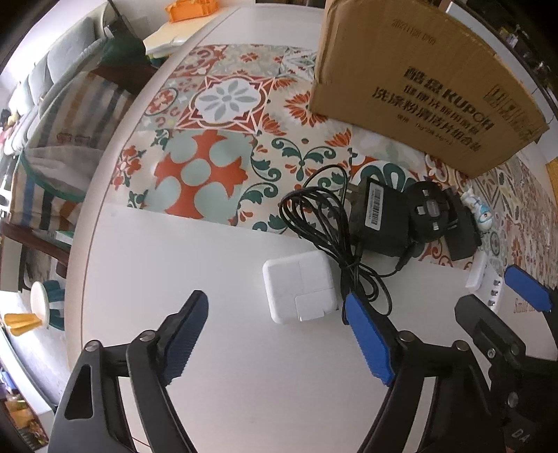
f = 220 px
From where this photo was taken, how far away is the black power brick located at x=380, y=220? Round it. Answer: Around 5 inches
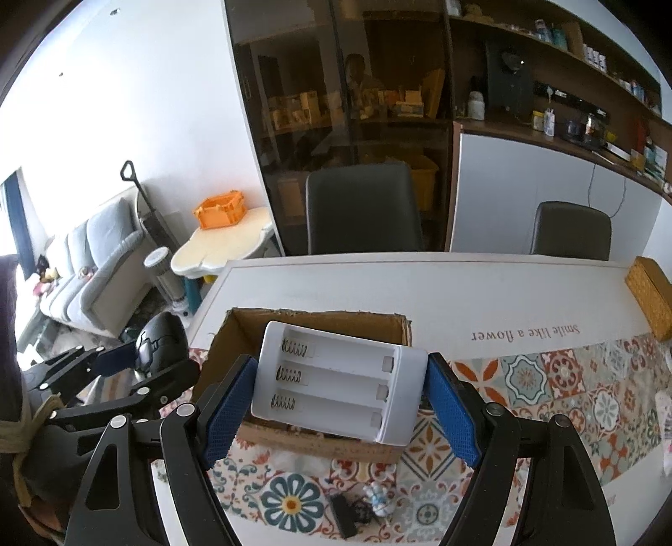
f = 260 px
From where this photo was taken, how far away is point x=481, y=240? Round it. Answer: Around 40 inches
